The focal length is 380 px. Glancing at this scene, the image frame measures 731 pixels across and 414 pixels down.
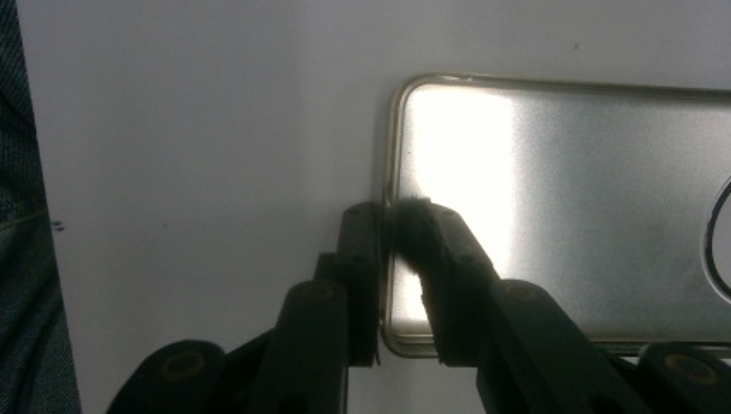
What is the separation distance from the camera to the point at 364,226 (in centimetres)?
8.4

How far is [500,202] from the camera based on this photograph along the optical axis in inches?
4.46

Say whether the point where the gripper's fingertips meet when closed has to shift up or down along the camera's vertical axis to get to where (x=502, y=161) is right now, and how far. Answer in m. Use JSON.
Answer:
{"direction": "up", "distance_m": 0.020}

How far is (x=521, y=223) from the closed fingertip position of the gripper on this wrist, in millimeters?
40

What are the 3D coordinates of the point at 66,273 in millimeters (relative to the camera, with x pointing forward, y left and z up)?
(107, 86, -19)

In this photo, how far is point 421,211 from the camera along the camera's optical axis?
10.1cm

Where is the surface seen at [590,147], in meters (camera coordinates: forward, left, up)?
(0.112, -0.068, 0.018)

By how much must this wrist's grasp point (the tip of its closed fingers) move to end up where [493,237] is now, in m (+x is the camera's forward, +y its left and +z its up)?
(0.003, -0.031, -0.003)

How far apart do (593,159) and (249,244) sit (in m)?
0.106

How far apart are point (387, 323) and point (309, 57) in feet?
0.268

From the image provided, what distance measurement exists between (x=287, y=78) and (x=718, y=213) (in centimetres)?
14.1

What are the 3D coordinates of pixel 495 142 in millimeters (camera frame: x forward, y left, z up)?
(109, -38, 19)

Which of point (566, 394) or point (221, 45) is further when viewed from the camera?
point (221, 45)

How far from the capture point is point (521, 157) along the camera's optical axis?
11.1 centimetres

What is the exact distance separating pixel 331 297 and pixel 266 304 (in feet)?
0.192

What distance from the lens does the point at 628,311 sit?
126mm

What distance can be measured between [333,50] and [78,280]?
0.098 meters

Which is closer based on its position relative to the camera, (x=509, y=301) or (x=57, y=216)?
(x=509, y=301)

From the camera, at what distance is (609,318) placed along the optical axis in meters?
0.126

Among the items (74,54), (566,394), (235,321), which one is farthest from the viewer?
(235,321)

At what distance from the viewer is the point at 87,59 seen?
0.095 metres

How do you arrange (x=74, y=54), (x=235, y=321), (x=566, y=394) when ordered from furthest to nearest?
(x=235, y=321), (x=74, y=54), (x=566, y=394)

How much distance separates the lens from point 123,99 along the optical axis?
0.098 meters

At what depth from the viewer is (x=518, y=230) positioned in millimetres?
116

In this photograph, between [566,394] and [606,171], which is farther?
[606,171]

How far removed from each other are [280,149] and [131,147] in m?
0.040

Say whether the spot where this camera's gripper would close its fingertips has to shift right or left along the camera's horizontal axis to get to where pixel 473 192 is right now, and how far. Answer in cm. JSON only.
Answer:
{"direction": "right", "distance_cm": 2.4}
